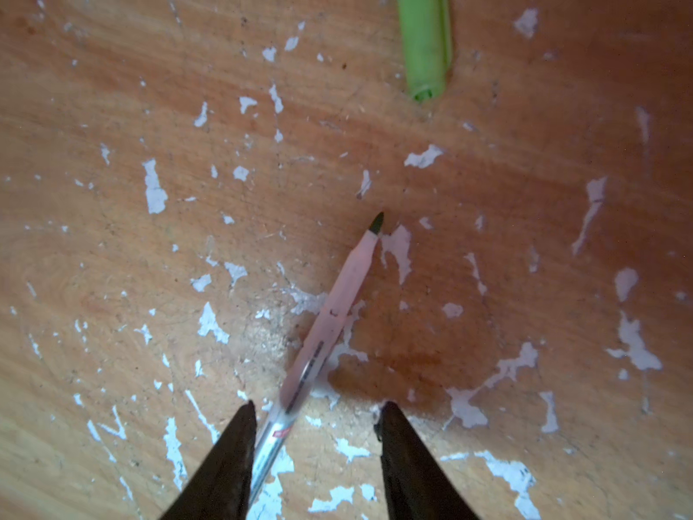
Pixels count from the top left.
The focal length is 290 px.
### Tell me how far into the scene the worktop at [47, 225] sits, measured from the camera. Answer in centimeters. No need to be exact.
roughly 12 cm

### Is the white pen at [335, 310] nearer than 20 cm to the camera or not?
yes

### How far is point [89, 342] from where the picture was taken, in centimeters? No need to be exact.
roughly 12 cm

